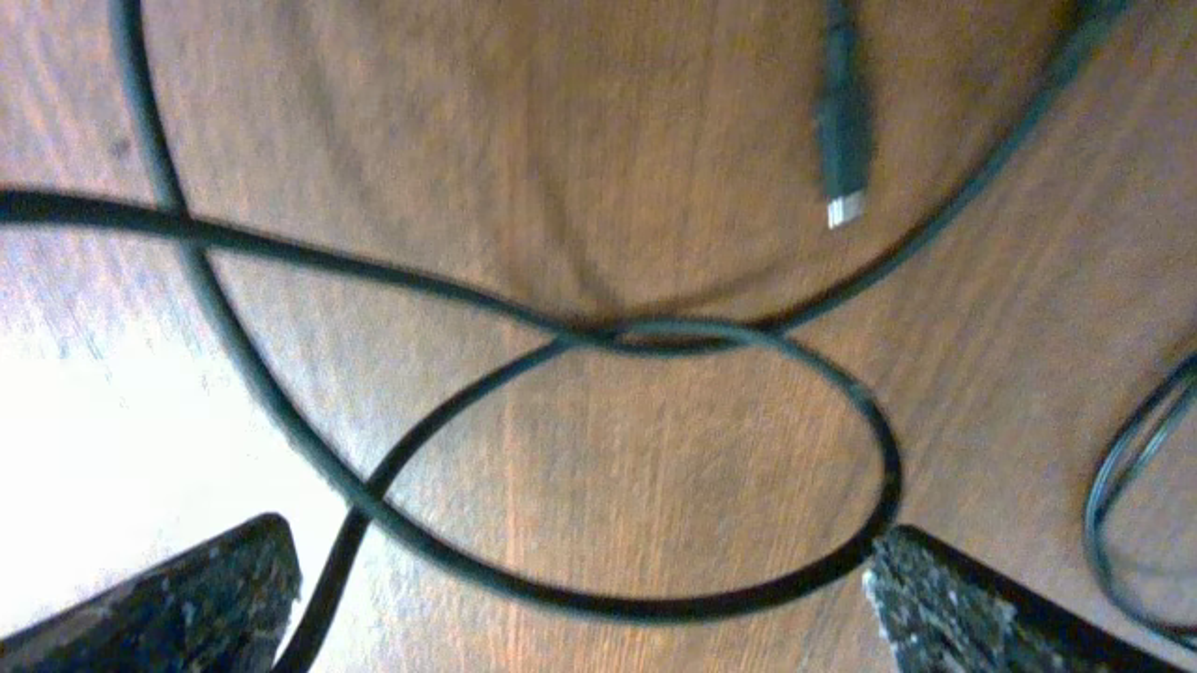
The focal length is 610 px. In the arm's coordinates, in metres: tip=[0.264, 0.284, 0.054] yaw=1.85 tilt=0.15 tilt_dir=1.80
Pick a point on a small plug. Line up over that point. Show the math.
Small plug: pixel (846, 141)
Where the gripper would land: (558, 355)
Offset right in the image ≈ 0.067 m
Offset up in the image ≈ 0.052 m
Image right, in the arm's axes = (cos(yaw), sin(yaw)) = (cos(1.85), sin(1.85)) = (-0.276, 0.961)
Image up, in the arm's axes = (-sin(yaw), cos(yaw)) = (-0.961, -0.276)
Move = offset right × image right + offset up × image up = 0.067 × (-0.276, 0.961) + 0.052 × (-0.961, -0.276) = (-0.068, 0.050) m
Goal = tip + move = (0.264, 0.284) + (-0.068, 0.050) = (0.196, 0.334) m
Distance to move = √((-0.068)² + 0.050²) = 0.084 m
Already lined up (within 0.02 m)? 0.084 ≥ 0.02, so no
